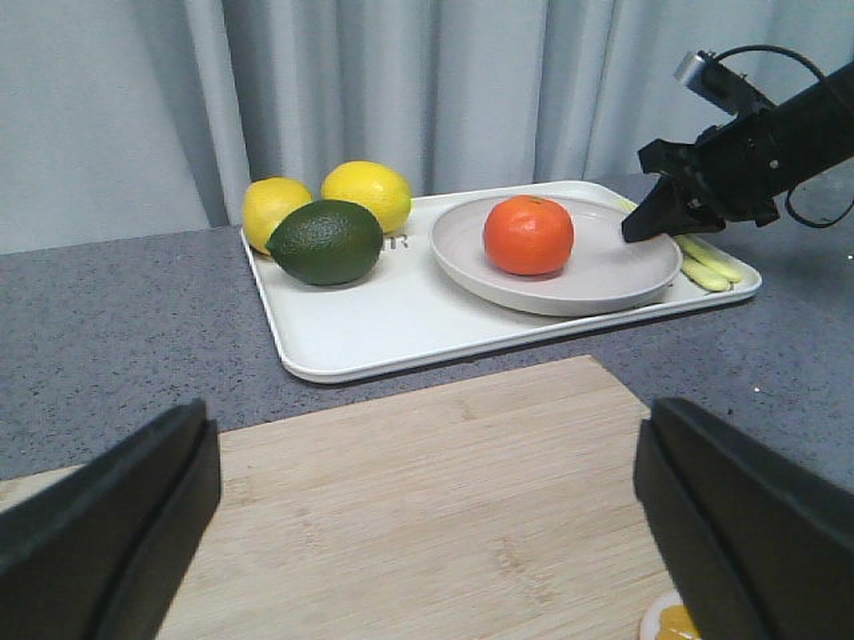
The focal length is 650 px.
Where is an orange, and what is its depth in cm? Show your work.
Position in the image: (529, 232)
Endpoints: (483, 234), (574, 234)
Size in the image = 574 - 483 = 91 px
True size: about 6.9 cm
Distance = focal length * true size / size in the image = 650 * 6.9 / 91 = 49.3 cm
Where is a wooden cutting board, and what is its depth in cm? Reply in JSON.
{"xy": [467, 510], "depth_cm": 29.7}
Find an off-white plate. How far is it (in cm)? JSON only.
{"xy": [609, 274], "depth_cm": 53.6}
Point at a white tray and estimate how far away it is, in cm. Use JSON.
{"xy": [404, 319], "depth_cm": 46.6}
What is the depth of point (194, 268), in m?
0.538
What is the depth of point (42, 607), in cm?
6.3
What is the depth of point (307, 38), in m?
0.599
